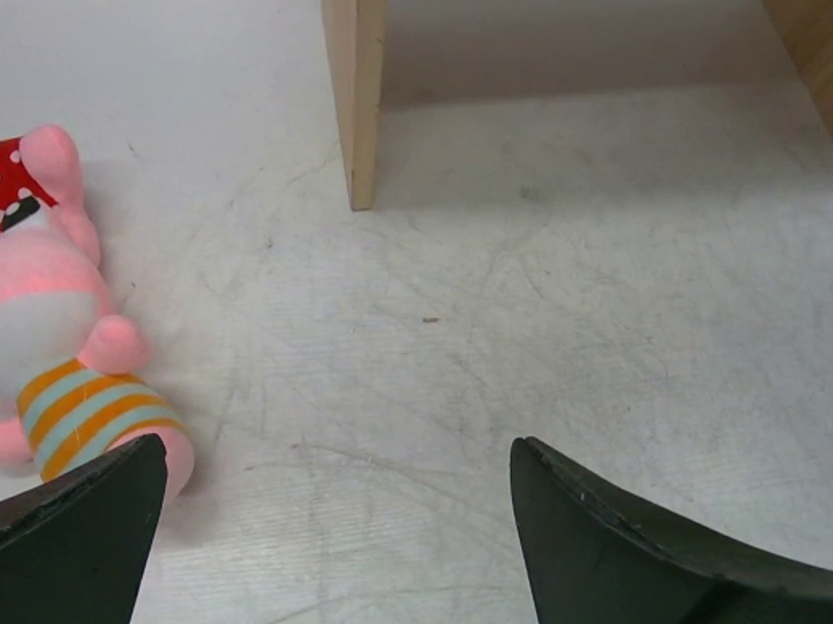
If this photo were flipped top to bottom, which half would the upper-centre striped doll appear in, right or left?
left
If the upper-centre striped doll were pushed directly away from the centre of the photo, which way would it move in the image, right or left?
left
